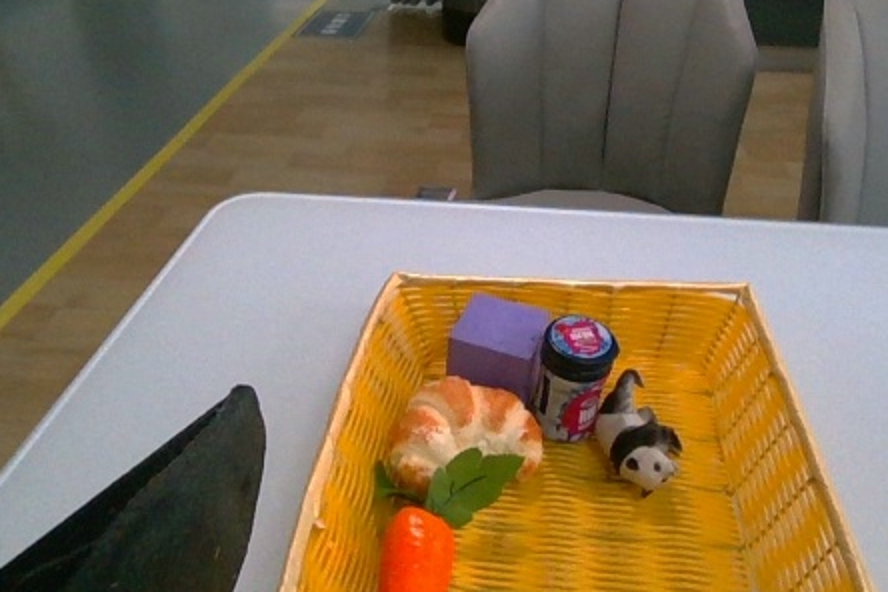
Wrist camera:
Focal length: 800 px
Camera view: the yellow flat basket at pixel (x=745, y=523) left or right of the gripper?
Right.
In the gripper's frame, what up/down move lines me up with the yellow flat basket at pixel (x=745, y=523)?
Down: 12.5 in.
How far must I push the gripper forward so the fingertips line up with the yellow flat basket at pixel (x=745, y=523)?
10.3 in.
